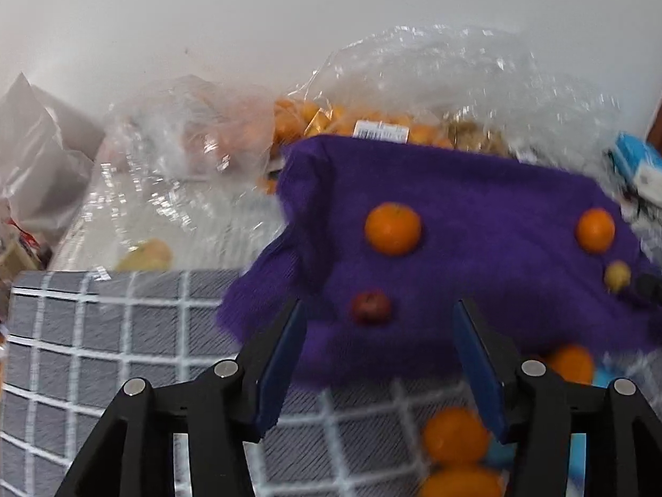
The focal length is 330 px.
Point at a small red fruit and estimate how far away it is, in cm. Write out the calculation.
Location: (371, 307)
Edge pixels: (350, 307), (391, 307)
Apparent span = 391 - 350 = 41 px
True span ~ 2.4 cm
Depth = focal length * true span / apparent span = 330 * 2.4 / 41 = 19.3 cm
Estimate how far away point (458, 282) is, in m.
0.236
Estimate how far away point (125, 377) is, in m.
0.137
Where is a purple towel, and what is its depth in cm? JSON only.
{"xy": [498, 242], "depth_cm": 27.6}
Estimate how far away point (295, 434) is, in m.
0.143
